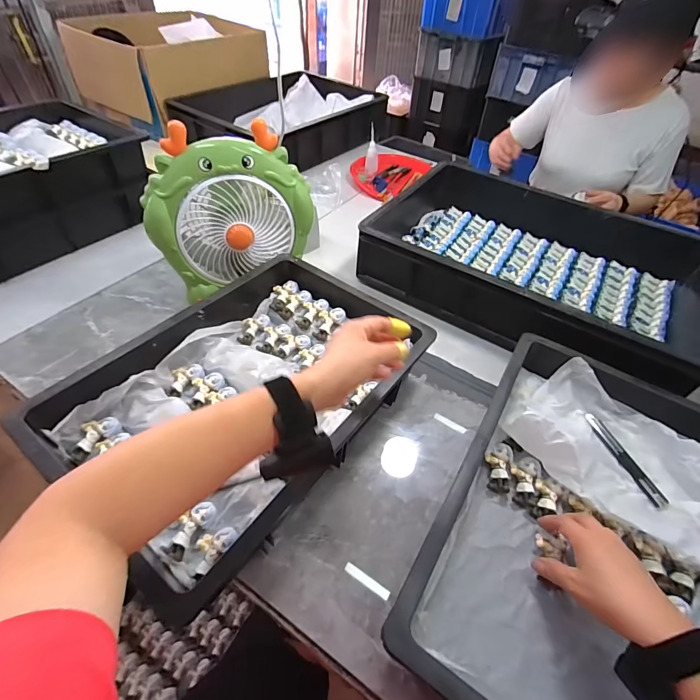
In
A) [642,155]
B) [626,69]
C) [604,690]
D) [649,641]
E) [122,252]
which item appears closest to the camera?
[649,641]

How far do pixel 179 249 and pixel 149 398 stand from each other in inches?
9.46

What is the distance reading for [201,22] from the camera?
1129 millimetres

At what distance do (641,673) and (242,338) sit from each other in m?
0.586

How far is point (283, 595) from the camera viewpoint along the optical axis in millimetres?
394

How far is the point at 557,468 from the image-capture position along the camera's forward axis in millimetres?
447

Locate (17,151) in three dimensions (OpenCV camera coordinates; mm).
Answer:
(-679, -407, 774)

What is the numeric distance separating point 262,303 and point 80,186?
0.428 metres

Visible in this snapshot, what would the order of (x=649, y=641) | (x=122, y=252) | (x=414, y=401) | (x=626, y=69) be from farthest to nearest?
(x=626, y=69) > (x=122, y=252) > (x=414, y=401) > (x=649, y=641)

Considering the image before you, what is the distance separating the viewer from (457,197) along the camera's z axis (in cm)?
89.4

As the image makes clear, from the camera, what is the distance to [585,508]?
432 millimetres

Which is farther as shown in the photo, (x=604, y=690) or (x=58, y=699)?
(x=604, y=690)

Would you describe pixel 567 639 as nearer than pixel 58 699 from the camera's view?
No

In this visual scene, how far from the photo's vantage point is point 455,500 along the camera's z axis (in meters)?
0.380

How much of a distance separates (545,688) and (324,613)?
214mm

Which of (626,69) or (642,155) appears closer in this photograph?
(626,69)

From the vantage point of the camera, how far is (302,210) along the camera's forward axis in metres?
0.629

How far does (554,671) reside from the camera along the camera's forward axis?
0.345 metres

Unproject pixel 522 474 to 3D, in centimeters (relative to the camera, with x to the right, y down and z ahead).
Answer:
(21.7, 15.6, 46.3)

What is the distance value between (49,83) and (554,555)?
1632 mm

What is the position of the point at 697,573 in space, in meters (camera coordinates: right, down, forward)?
(0.360, 0.231, 0.379)

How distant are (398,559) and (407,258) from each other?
18.77 inches

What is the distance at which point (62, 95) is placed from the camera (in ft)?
3.618
